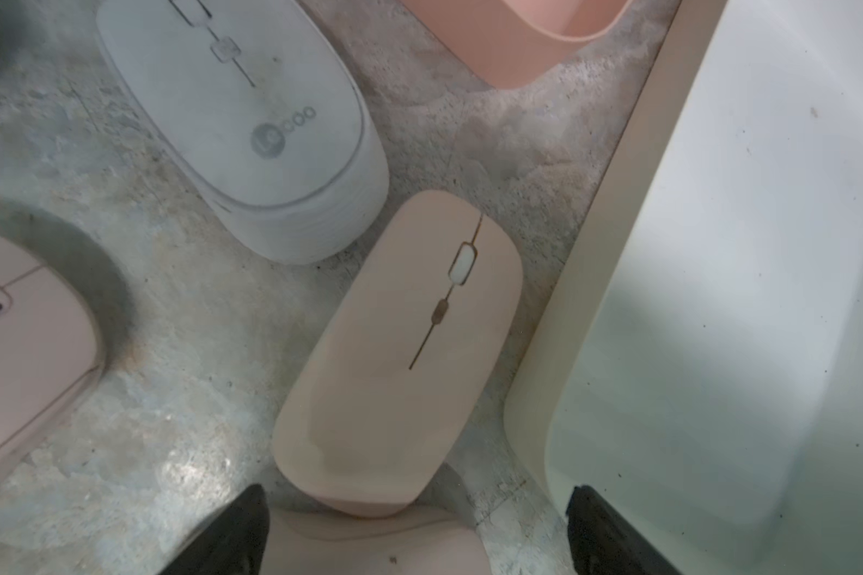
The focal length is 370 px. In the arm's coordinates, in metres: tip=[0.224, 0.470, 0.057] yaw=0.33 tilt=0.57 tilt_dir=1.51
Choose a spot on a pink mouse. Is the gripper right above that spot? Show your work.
Pink mouse: pixel (373, 570)
Where the gripper would land: (393, 468)
Error right in the picture ≈ -0.007 m
Error up in the picture ≈ -0.025 m
Picture right, in the arm's axes = (cos(yaw), sin(yaw)) = (cos(0.33), sin(0.33)) = (0.946, 0.324)
Picture up, in the arm's axes = (-sin(yaw), cos(yaw)) = (-0.324, 0.946)
Move = error right · picture right + error up · picture up = -0.007 · (0.946, 0.324) + (-0.025) · (-0.324, 0.946) = (0.001, -0.026) m
Target = tip + move = (0.224, 0.470) + (0.001, -0.026) = (0.225, 0.444) m
Length of the move = √(0.001² + (-0.026)²) = 0.026 m
Lined up (within 0.02 m)? 0.026 ≥ 0.02, so no
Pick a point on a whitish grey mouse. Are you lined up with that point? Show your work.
Whitish grey mouse: pixel (250, 118)
Where the gripper would land: (393, 468)
Error right in the picture ≈ -0.044 m
Error up in the picture ≈ 0.097 m
Picture right, in the arm's axes = (cos(yaw), sin(yaw)) = (cos(0.33), sin(0.33)) = (0.946, 0.324)
Picture up, in the arm's axes = (-sin(yaw), cos(yaw)) = (-0.324, 0.946)
Move = error right · picture right + error up · picture up = -0.044 · (0.946, 0.324) + 0.097 · (-0.324, 0.946) = (-0.073, 0.078) m
Target = tip + move = (0.224, 0.470) + (-0.073, 0.078) = (0.151, 0.548) m
Length of the move = √((-0.073)² + 0.078²) = 0.107 m
Lined up (within 0.02 m)? 0.107 ≥ 0.02, so no
